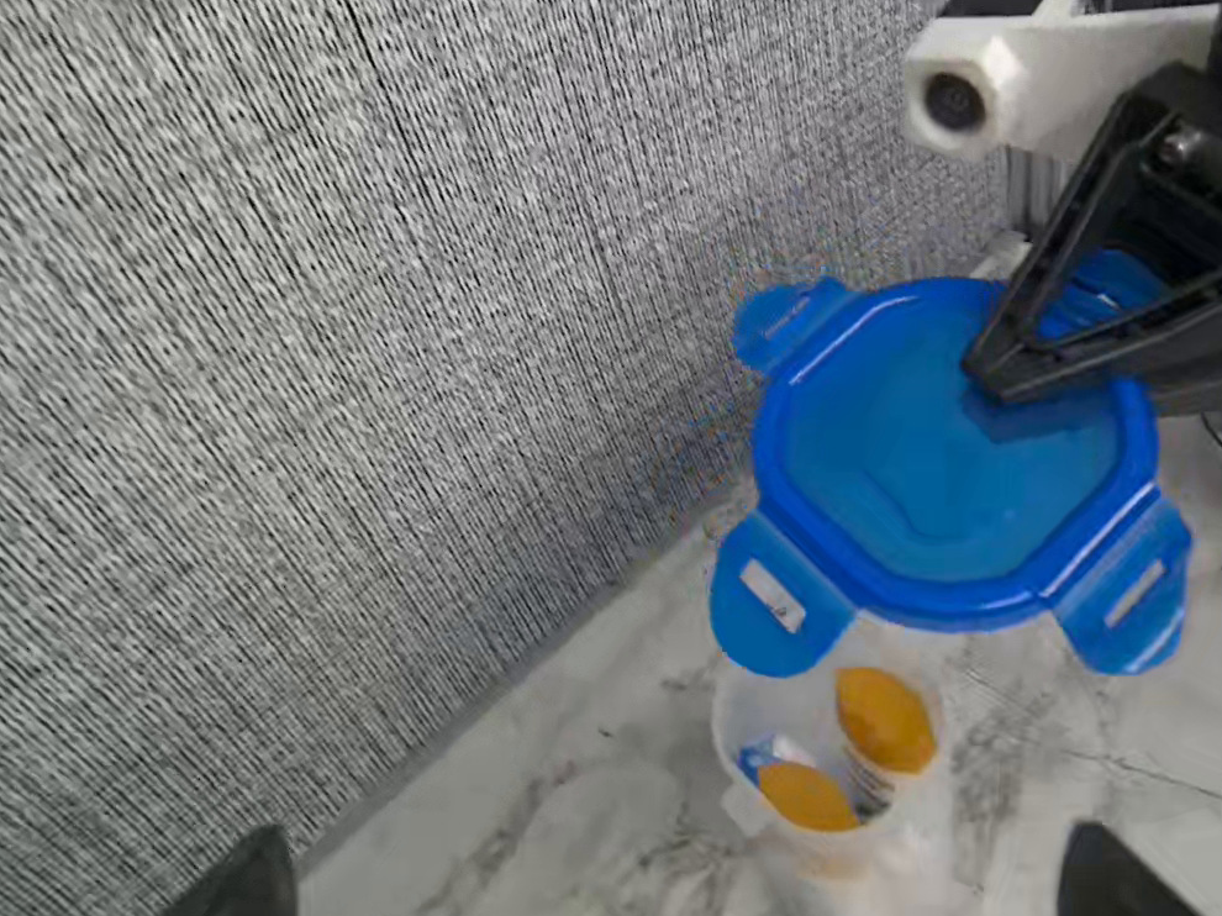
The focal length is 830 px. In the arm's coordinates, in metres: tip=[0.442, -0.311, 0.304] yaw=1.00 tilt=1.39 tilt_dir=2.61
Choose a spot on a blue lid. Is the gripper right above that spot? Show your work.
Blue lid: pixel (944, 506)
Going straight down, the gripper lands: below the image
Error right in the image ~ 0.051 m
Error up in the image ~ 0.071 m
Image right, in the arm's axes = (cos(yaw), sin(yaw)) = (cos(1.00), sin(1.00)) = (0.540, 0.841)
Image up, in the arm's axes = (-sin(yaw), cos(yaw)) = (-0.841, 0.540)
Move = error right * image right + error up * image up = 0.051 * (0.540, 0.841) + 0.071 * (-0.841, 0.540) = (-0.032, 0.081) m
Target = tip + move = (0.442, -0.311) + (-0.032, 0.081) = (0.410, -0.230) m
Distance to move = sqrt((-0.032)**2 + 0.081**2) = 0.087 m
Lined up (within 0.02 m)? 0.087 >= 0.02, so no
